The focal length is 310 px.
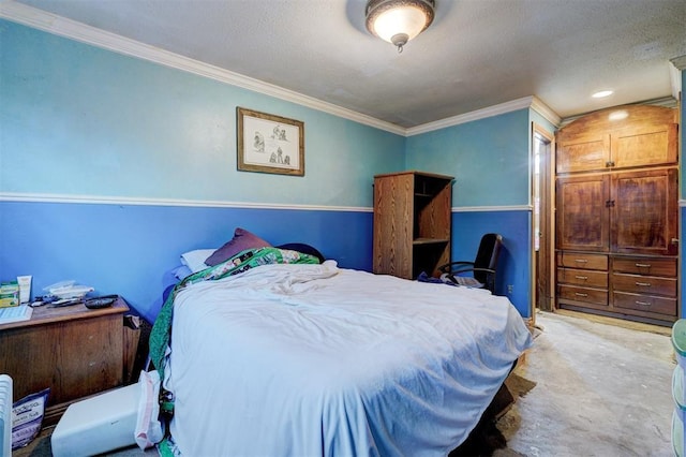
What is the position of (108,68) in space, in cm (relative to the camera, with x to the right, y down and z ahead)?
(-163, -111, 215)

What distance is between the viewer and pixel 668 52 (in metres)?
2.38

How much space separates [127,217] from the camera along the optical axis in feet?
7.28

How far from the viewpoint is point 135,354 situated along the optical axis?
2.01 m

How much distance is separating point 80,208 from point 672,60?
14.9ft

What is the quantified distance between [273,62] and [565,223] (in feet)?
12.6

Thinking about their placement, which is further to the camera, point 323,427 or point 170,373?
point 170,373

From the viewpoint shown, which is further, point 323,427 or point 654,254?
point 654,254

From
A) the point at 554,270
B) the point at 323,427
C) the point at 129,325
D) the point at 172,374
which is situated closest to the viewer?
the point at 323,427

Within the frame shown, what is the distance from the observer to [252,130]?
9.30ft

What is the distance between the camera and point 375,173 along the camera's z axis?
3.96 m

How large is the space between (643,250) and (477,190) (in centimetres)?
184

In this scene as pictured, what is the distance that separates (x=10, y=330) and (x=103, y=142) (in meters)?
1.25

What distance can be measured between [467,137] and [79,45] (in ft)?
12.0

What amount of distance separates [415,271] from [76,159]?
3422mm

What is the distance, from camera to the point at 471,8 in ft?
6.05

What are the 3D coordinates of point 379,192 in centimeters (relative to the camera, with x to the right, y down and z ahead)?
(44, -43, 372)

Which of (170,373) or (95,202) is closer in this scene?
(170,373)

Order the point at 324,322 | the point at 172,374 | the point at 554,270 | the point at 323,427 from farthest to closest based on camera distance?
the point at 554,270 → the point at 172,374 → the point at 324,322 → the point at 323,427

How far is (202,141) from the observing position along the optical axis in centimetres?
256

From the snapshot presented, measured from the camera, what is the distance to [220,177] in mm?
2664

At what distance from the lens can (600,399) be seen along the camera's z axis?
205 centimetres

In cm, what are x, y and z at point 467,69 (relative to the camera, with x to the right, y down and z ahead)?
(105, -134, 261)
